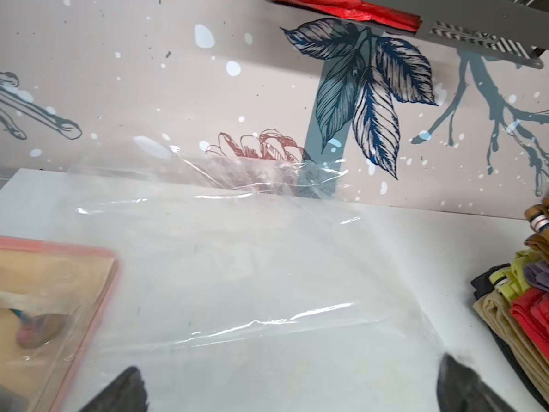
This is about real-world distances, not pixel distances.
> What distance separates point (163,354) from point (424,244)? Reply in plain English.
Estimated: 48.3 centimetres.
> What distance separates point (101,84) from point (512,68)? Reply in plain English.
Estimated: 73.6 centimetres.
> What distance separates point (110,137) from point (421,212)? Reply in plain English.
Estimated: 63.6 centimetres.
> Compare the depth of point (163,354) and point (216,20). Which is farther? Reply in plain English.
Point (216,20) lies farther out.
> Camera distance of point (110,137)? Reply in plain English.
Its depth is about 56.4 centimetres.
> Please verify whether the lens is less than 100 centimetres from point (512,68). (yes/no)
Yes.
